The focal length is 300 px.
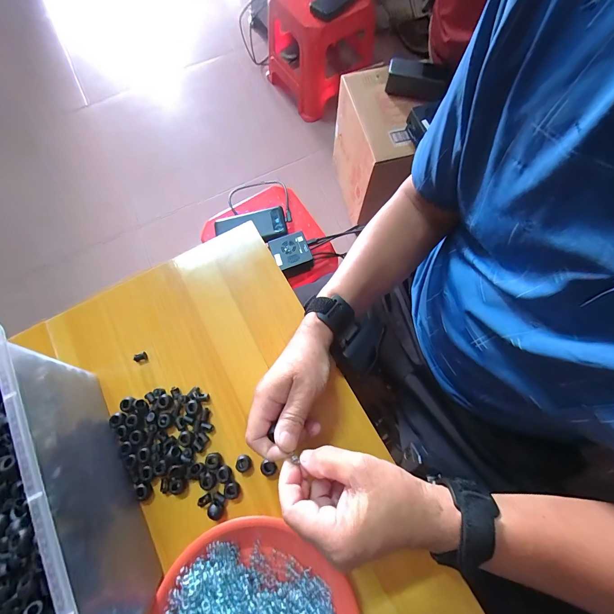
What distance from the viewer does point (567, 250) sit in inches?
8.00

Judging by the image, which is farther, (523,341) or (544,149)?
(523,341)

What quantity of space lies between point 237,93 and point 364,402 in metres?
1.127

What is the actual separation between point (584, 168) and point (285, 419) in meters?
0.285

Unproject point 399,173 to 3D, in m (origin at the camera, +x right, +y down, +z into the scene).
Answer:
(0.219, -0.314, 0.719)

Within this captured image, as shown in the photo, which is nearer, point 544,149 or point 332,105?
point 544,149

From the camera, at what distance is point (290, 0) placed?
2.893 feet

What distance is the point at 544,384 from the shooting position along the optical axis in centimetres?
26.6

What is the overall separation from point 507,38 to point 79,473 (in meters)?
0.461

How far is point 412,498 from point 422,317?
0.236 meters

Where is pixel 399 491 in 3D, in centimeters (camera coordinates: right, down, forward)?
(7.2, 14.5, 23.9)

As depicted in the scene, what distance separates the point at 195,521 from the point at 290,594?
0.405 feet

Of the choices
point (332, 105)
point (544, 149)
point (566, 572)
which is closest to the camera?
point (544, 149)

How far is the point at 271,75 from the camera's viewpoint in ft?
3.405

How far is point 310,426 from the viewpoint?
314 millimetres

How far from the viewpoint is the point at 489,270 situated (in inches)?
11.49

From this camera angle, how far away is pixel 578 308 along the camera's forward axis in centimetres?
21.5

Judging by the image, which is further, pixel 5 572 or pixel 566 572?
pixel 5 572

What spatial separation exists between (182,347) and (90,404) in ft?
0.362

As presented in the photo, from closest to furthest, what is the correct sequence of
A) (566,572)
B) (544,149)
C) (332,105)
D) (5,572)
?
(544,149), (566,572), (5,572), (332,105)

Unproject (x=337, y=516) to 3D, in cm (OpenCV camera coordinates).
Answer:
(2.4, 16.1, 23.4)

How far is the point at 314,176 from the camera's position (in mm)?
1113

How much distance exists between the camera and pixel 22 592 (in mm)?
259
